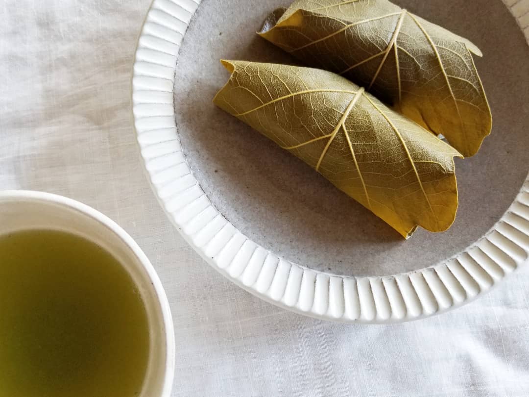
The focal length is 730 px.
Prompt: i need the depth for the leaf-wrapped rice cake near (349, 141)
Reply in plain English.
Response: The depth of the leaf-wrapped rice cake near (349, 141) is 26.6cm.

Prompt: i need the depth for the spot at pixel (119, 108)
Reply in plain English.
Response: The depth of the spot at pixel (119, 108) is 29.1cm.

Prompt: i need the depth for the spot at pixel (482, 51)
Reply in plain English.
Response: The depth of the spot at pixel (482, 51) is 28.4cm.

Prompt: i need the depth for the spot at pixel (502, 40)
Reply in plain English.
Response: The depth of the spot at pixel (502, 40) is 28.3cm.

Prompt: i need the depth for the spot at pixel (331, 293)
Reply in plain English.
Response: The depth of the spot at pixel (331, 293) is 26.2cm.

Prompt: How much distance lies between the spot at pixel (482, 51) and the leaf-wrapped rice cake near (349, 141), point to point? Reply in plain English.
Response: The vector from the spot at pixel (482, 51) to the leaf-wrapped rice cake near (349, 141) has a length of 6.7cm.

